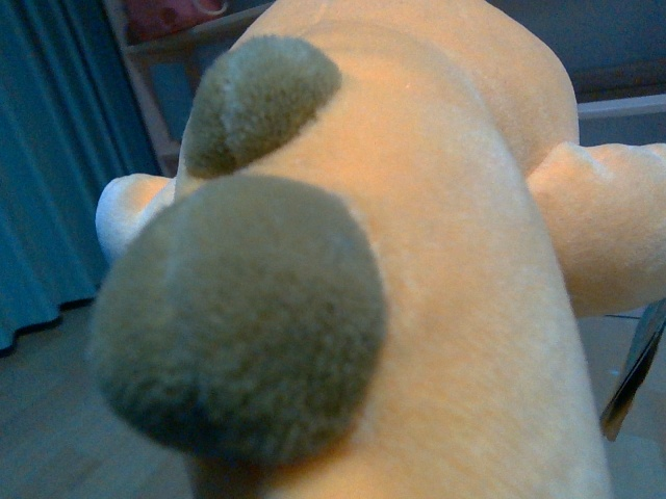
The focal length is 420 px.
1. From where the camera is, is pixel (x=233, y=53) the more distant one compared to pixel (x=624, y=181)?
No
2. From where the camera is, is pixel (x=523, y=83) the more distant one compared to pixel (x=317, y=116)?
Yes
3. At what distance from the camera does pixel (x=188, y=219) appear? Tell me briefly.
Maybe 2.0in.
4. Distance of pixel (x=264, y=153) from the lens? Tell me briefly.
That's 2.5in.
5. How far from the camera would you say pixel (x=222, y=286) is? Tell me briefly.
Somewhere near 1.8in.
6. Measure pixel (x=624, y=181) to pixel (x=222, y=286), straight line. Tell me briefly.
roughly 4.0in
